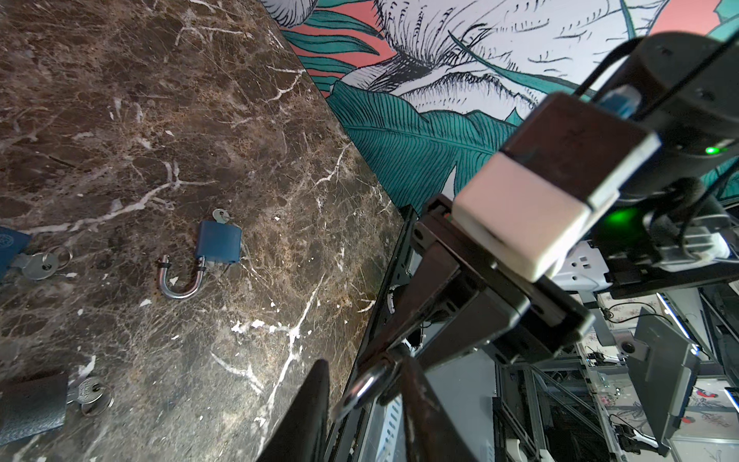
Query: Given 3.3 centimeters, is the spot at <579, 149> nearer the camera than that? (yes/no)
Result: no
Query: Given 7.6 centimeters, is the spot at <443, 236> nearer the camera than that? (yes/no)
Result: no
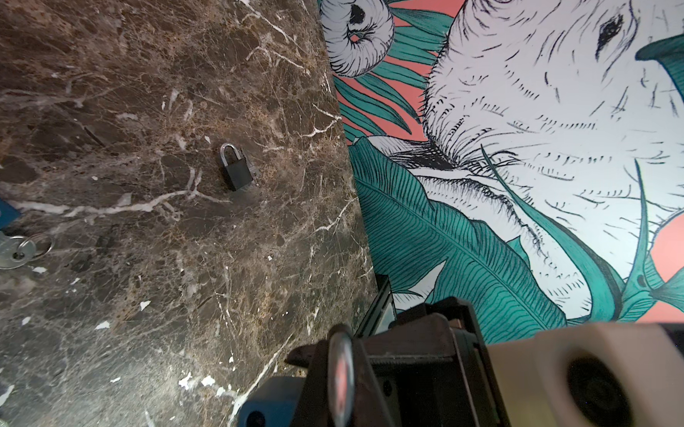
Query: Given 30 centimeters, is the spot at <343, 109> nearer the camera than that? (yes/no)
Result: no
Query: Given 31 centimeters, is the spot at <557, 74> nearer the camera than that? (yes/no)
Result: no
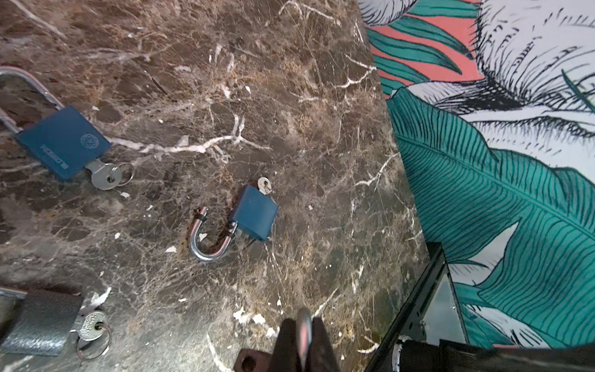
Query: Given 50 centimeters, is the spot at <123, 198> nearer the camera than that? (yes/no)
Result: yes
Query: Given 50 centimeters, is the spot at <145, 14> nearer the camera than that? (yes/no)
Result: yes
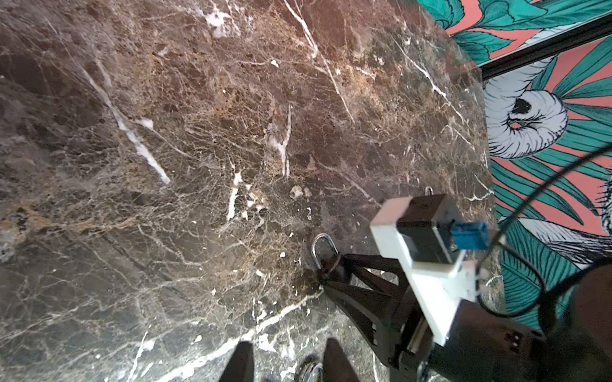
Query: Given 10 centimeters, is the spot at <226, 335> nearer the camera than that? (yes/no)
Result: no
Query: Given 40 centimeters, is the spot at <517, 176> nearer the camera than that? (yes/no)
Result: no
